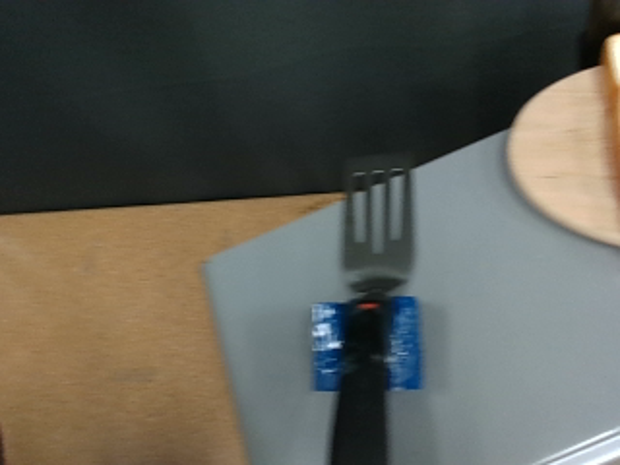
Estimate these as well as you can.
the surface at (502, 440) depth (cm):
29
nearer the camera, the spatula seen at (374, 229) or the surface at (123, 49):
spatula seen at (374, 229)
the surface at (107, 386) or the board seen at (574, 161) in front:
board seen at (574, 161)
the surface at (549, 186) z-depth (cm):
32
the spatula seen at (374, 229) to the surface at (123, 49) dist (cm):
28
farther from lens, the surface at (524, 279) or the surface at (481, 80):
surface at (481, 80)
